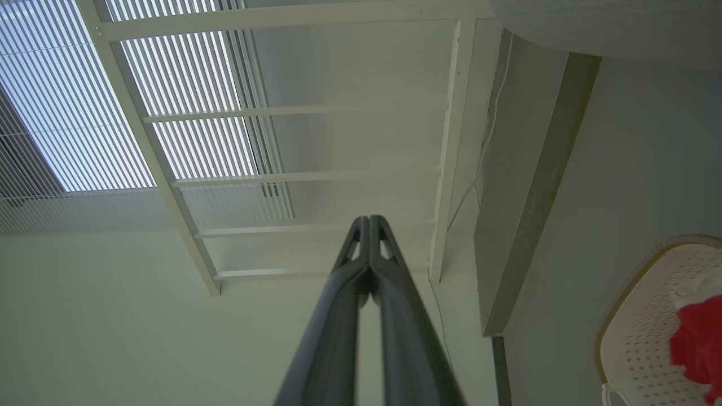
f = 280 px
Who's farther from the camera here, the surface at [317, 206] or the surface at [117, 28]?
The surface at [317, 206].

If you stretched a string from the surface at [165, 361] straight to the surface at [317, 206], how long would it be in millimeters?
About 799mm.

From the camera, how far is the surface at [165, 361] in millimeters?
About 987mm.

Depth to the surface at [142, 327], please. In millimeters, please.
About 1027mm.

Distance of the surface at [445, 303] from the lens in millimeters?
About 1015mm.

I want to know how far the surface at [497, 184] is from the surface at [142, 327]. In millimeters, please.
About 1381mm.

